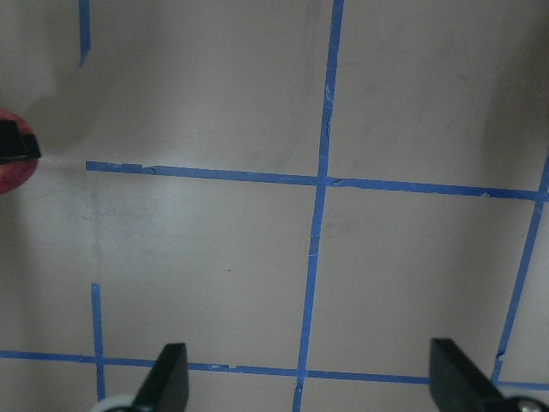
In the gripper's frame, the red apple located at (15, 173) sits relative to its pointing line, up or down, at 65 mm up.
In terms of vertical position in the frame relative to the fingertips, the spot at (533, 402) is further down.
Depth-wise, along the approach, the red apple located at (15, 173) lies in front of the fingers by 178 mm.
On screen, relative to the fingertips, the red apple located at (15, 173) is higher.
